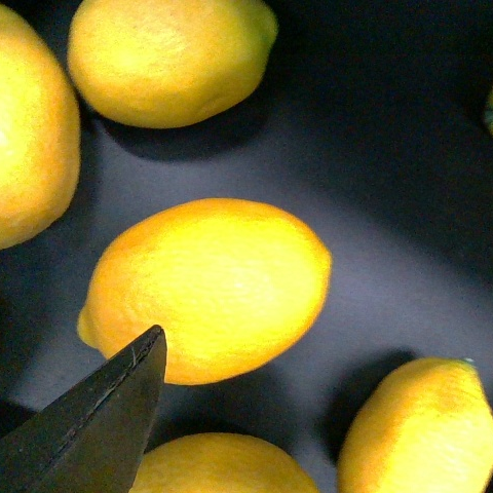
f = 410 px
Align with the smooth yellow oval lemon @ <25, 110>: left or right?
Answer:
Left.
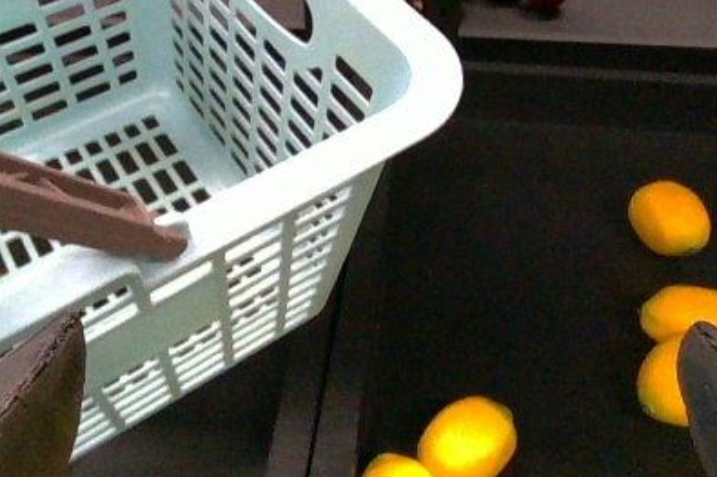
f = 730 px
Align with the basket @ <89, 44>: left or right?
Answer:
Left.
